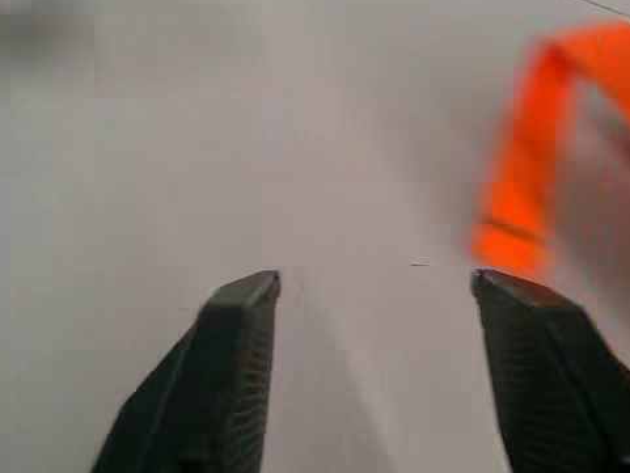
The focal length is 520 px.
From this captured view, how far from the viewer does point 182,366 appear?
6.7cm

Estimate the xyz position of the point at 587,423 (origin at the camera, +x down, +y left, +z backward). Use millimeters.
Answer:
(22, -31, -57)

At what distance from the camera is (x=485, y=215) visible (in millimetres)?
182

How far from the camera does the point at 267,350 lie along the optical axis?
3.42 inches

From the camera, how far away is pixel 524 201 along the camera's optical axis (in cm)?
19.0

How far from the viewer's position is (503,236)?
17.8 cm

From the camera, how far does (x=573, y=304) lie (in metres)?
0.07

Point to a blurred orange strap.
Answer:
(524,153)

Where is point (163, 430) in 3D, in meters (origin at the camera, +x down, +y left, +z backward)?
(0.023, 0.018, -0.060)

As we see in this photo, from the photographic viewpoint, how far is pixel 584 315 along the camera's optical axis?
0.228 ft

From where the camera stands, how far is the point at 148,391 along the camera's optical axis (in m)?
0.07
